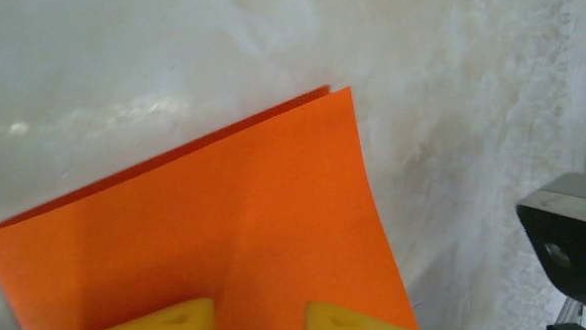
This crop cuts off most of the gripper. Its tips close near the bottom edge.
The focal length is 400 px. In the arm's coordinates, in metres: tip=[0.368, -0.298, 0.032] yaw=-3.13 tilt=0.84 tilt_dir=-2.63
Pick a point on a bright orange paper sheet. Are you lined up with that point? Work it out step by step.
Bright orange paper sheet: pixel (259, 222)
Going straight down, the gripper lands at: (226, 304)
Gap right in the image ~ 0.011 m
Gap up in the image ~ 0.020 m
Image right, in the arm's axes = (cos(yaw), sin(yaw)) = (cos(-3.13), sin(-3.13)) = (-1.000, -0.012)
Image up, in the arm's axes = (-sin(yaw), cos(yaw)) = (0.012, -1.000)
Move = gap right * image right + gap up * image up = 0.011 * (-1.000, -0.012) + 0.020 * (0.012, -1.000) = (-0.011, -0.020) m
New position = tip + move = (0.368, -0.298) + (-0.011, -0.020) = (0.357, -0.318) m
Distance to move = sqrt((-0.011)**2 + (-0.020)**2) = 0.023 m
Lined up (within 0.02 m)? 0.023 >= 0.02, so no
